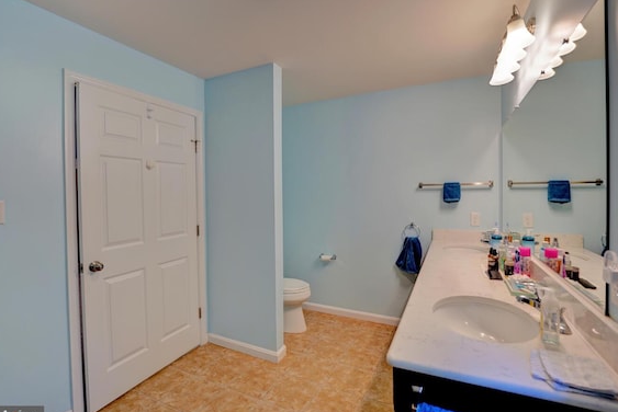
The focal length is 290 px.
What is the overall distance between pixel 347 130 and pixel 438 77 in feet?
3.12

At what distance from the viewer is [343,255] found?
3008 mm

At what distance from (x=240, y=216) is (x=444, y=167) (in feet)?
6.04

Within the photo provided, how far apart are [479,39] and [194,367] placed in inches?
120

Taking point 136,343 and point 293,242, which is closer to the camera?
point 136,343

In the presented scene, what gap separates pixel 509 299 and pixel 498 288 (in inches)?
5.6

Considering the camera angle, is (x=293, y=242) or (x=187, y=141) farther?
(x=293, y=242)

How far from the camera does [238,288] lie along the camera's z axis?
240cm

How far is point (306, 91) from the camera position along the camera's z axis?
2757mm

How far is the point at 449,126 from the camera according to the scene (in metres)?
2.50

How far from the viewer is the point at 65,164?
1657 mm

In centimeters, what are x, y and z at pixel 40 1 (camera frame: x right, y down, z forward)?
(-138, -105, 148)

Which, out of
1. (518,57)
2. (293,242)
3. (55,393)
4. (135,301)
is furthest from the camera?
(293,242)

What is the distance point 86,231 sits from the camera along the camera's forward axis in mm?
1743

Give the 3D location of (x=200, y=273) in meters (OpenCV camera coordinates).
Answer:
(-0.91, 0.57, 2.48)

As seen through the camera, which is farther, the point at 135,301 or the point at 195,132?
the point at 195,132

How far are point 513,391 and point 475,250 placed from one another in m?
1.70

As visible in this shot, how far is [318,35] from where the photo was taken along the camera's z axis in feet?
5.78

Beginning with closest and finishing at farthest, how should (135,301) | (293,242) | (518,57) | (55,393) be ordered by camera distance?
(518,57) < (55,393) < (135,301) < (293,242)

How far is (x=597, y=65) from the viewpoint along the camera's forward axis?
824 mm

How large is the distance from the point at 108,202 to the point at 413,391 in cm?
194

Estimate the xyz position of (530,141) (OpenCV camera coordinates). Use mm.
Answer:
(1264, -367, 1565)

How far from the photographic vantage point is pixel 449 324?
1048 millimetres
